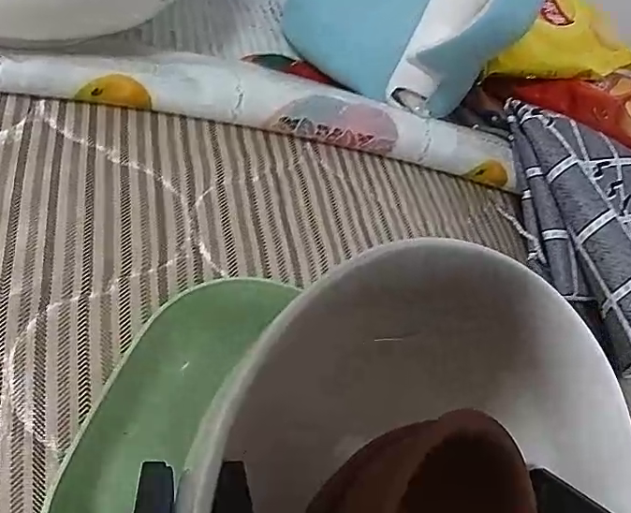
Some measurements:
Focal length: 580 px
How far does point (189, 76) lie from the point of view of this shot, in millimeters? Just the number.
282

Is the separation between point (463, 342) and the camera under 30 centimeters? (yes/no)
yes

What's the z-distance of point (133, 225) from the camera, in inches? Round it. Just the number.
9

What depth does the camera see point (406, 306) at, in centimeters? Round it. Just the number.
13

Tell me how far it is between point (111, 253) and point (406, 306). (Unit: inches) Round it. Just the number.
6

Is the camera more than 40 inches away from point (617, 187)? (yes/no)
no

